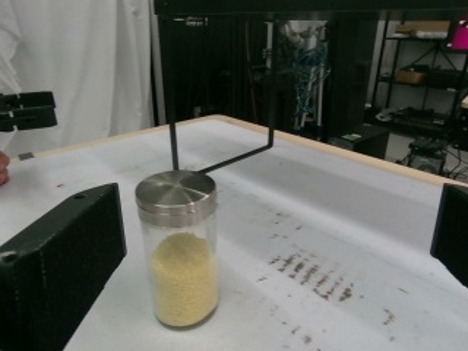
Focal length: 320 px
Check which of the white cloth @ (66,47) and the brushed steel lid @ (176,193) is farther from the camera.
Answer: the white cloth
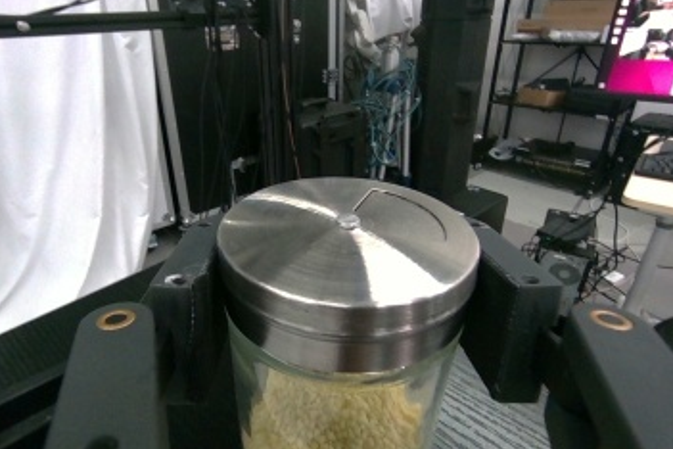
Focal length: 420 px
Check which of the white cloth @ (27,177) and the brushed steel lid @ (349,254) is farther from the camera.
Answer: the white cloth
